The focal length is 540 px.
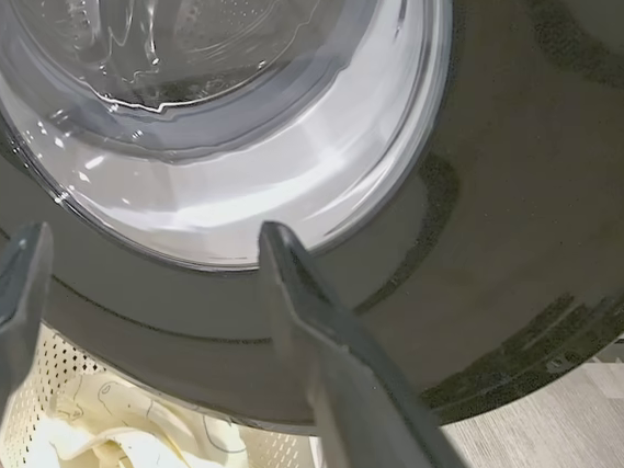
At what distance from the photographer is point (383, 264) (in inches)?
11.33

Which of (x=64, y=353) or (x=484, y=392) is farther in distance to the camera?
(x=64, y=353)

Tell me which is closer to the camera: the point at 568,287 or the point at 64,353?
the point at 568,287

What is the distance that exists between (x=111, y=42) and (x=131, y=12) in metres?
0.032

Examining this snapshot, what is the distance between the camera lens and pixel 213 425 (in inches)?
18.09

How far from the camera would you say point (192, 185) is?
53.6 cm

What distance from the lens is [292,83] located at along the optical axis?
0.491 m

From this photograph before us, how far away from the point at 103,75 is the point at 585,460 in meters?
0.773

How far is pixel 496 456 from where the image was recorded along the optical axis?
2.578 ft

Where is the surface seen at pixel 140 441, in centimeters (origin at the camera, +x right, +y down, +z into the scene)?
(-13.7, 16.8, 43.6)

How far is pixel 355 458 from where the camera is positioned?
0.227 ft

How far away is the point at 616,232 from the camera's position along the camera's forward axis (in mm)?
221

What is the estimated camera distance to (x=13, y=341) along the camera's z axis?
0.070 m

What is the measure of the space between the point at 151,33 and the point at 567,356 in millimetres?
361

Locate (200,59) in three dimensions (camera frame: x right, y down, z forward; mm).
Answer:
(-95, -152, 456)

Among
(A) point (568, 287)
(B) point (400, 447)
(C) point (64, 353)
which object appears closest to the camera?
(B) point (400, 447)

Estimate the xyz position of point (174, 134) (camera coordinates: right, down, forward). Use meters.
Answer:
(-0.129, -0.094, 0.502)

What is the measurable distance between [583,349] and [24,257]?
223 mm

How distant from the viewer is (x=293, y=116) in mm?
513

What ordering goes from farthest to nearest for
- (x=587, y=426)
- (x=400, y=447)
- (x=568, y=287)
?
(x=587, y=426) → (x=568, y=287) → (x=400, y=447)

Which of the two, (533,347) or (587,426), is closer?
(533,347)

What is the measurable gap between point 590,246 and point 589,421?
759 millimetres

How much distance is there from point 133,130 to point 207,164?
8.3 centimetres
